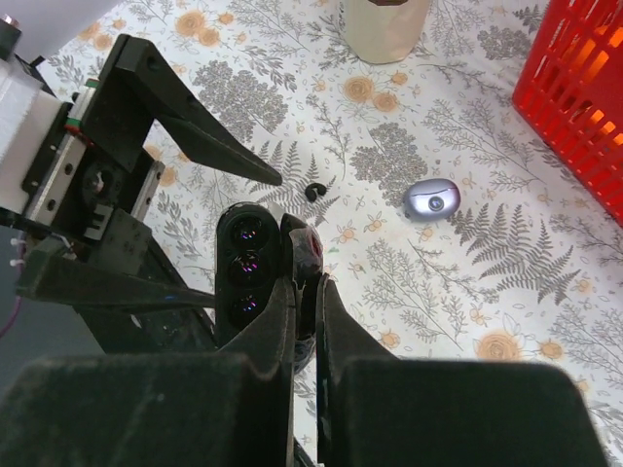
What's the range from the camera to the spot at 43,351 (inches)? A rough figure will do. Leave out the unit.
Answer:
19
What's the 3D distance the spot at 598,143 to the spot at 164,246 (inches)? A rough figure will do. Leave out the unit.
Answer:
20
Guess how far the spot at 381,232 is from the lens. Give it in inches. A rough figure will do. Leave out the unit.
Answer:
18
